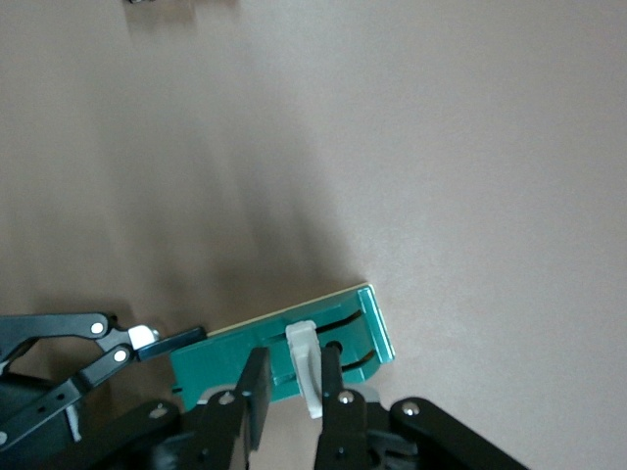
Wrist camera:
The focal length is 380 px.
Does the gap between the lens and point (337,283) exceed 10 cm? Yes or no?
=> Yes.
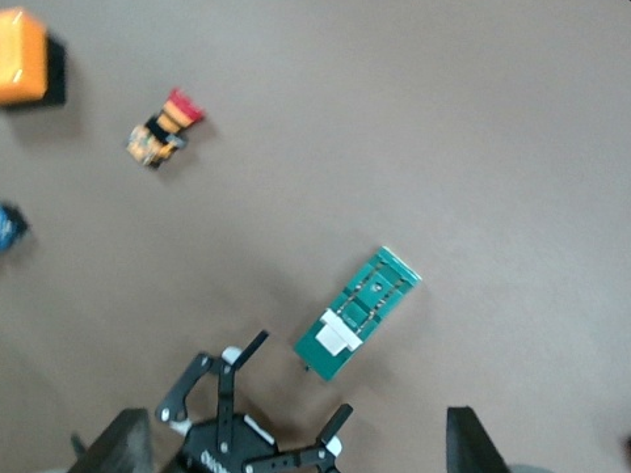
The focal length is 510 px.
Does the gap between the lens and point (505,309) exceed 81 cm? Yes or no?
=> No.
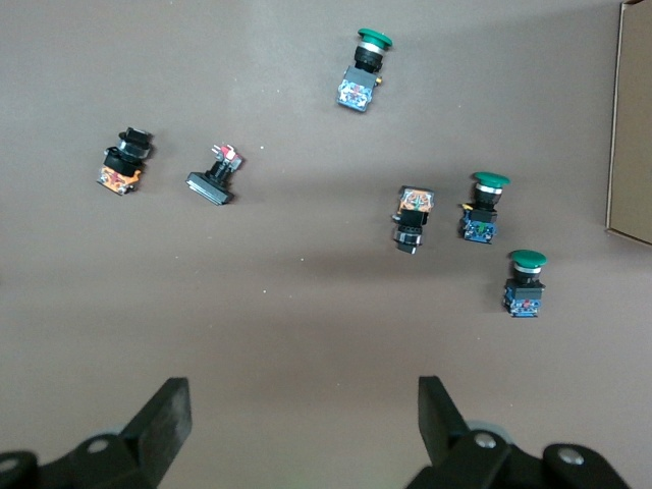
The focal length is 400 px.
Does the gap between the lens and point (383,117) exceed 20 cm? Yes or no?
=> Yes.
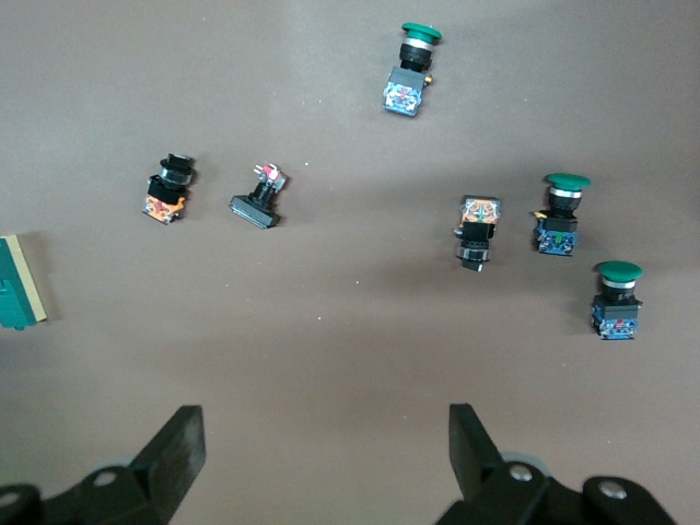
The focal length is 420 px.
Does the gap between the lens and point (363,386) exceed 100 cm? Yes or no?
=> No.
